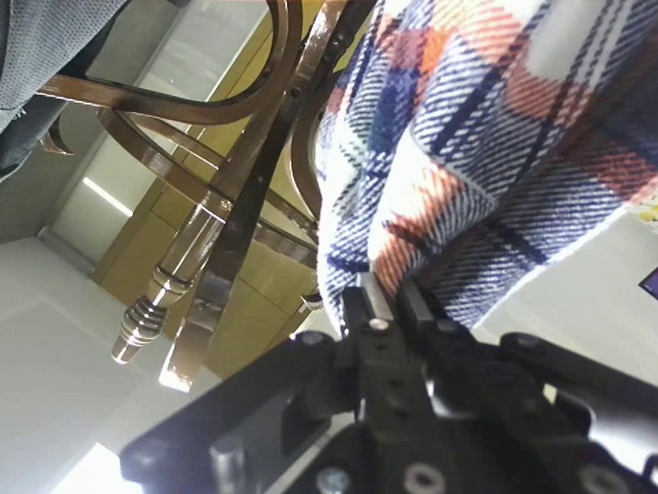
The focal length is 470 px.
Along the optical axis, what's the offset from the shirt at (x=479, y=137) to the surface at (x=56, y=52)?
16.5 cm
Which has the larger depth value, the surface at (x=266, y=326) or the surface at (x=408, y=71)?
the surface at (x=266, y=326)
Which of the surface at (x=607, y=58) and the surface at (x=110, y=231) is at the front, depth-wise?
the surface at (x=607, y=58)
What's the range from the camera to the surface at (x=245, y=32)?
236.0 cm
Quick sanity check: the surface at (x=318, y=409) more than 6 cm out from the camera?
yes
